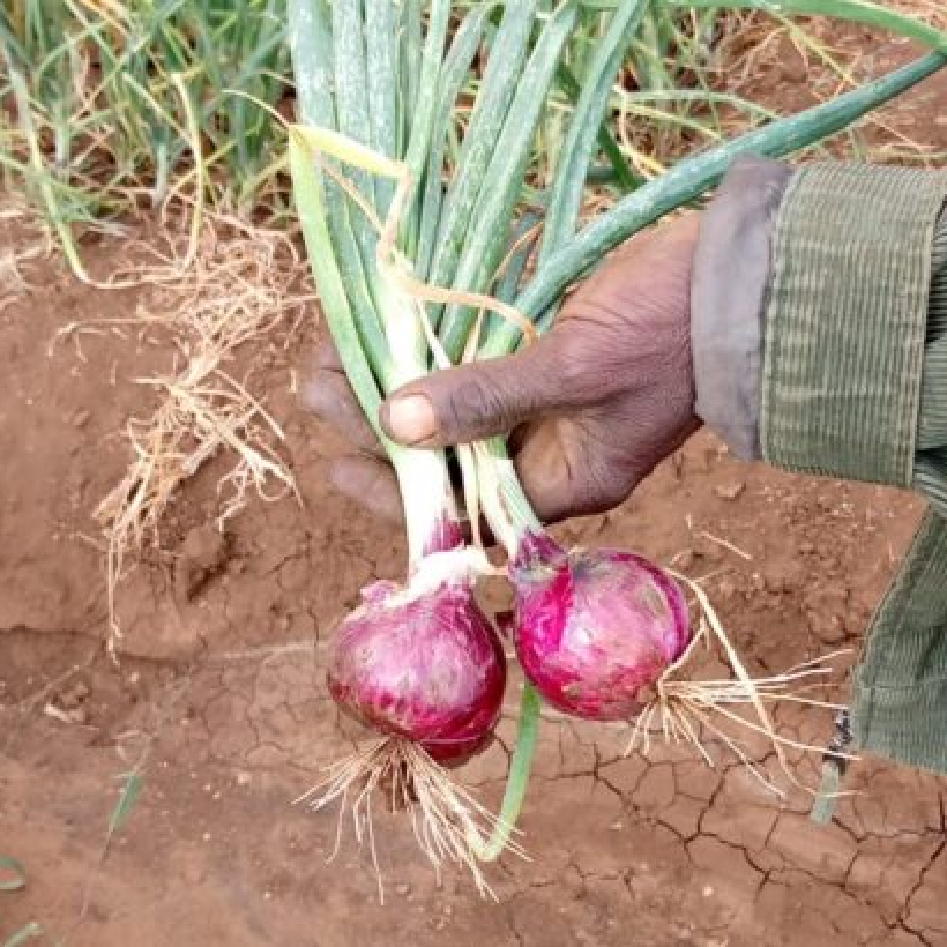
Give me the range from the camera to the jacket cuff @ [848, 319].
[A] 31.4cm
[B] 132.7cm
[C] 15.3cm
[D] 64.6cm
D
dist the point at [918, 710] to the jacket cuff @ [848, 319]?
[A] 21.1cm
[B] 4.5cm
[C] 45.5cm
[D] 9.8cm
A
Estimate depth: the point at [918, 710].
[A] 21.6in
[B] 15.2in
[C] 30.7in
C
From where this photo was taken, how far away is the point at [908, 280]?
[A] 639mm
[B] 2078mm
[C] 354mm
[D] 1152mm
A
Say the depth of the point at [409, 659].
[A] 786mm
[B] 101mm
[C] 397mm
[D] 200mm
A
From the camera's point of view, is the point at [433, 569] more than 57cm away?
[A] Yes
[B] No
A
